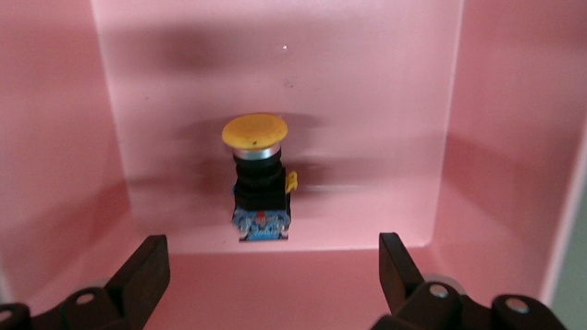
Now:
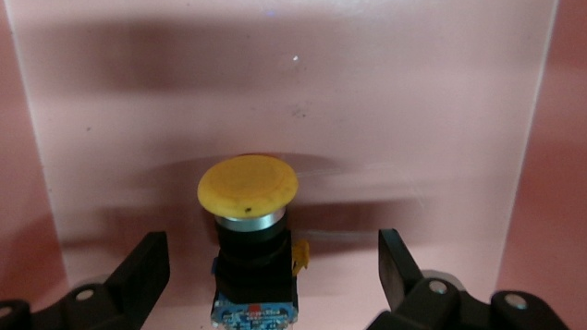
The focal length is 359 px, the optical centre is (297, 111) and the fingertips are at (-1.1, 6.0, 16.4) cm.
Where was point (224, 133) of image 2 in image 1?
[238, 99]
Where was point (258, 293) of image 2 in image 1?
[263, 203]
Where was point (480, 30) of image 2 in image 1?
[410, 24]
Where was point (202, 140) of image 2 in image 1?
[224, 104]
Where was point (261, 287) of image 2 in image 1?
[265, 199]
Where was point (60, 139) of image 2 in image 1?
[127, 105]
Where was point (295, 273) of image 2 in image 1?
[287, 191]
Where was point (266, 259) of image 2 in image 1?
[267, 180]
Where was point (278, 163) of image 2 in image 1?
[275, 117]
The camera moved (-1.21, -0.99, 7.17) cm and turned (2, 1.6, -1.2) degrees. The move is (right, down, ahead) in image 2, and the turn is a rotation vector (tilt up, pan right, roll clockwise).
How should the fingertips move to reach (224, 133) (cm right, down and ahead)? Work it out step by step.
Match in image 1: (238, 99)
Lens distortion: small
With the camera's turn undone = (238, 99) rotated by (-2, -1.6, 1.2) degrees = (228, 110)
Parallax in y = 110 - 133 = -23 px
Pixels from centre = 110 - 111 = -1 px
Depth = (focal length · move down - pixels from centre · move ahead) / parallax = (359 · (-0.99) - (-1) · 7.17) / (-23) = (-355.41 - (-7.17)) / (-23) = -348.24 / (-23) = 15.1 cm
Right of the camera = (x - centre x) · depth / focal length = (224 - 297) · 15.1 / 359 = -3.1 cm
Down from the camera = (y - centre y) · depth / focal length = (133 - 111) · 15.1 / 359 = 0.9 cm
From the fingertips = (right, down, depth) - fingertips = (-3.1, 0.9, 15.1) - (-1.1, 6.0, 16.4) = (-2.0, -5.1, -1.3) cm
Is that point where the fingertips would close? no
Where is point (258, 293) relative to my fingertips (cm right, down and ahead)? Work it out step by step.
Match in image 1: (263, 203)
Lens distortion: small
With the camera's turn undone = (263, 203) rotated by (-2, -1.6, 1.2) degrees = (250, 216)
Parallax in y = 216 - 293 = -77 px
Pixels from centre = 216 - 111 = 105 px
Depth = (focal length · move down - pixels from centre · move ahead) / parallax = (359 · (-0.99) - 105 · 7.17) / (-77) = (-355.41 - 752.85) / (-77) = -1108.26 / (-77) = 14.4 cm
Right of the camera = (x - centre x) · depth / focal length = (258 - 297) · 14.4 / 359 = -1.6 cm
Down from the camera = (y - centre y) · depth / focal length = (293 - 111) · 14.4 / 359 = 7.3 cm
From the fingertips = (right, down, depth) - fingertips = (-1.6, 7.3, 14.4) - (-1.1, 6.0, 16.4) = (-0.5, 1.3, -2.0) cm
Is that point where the fingertips would close? maybe
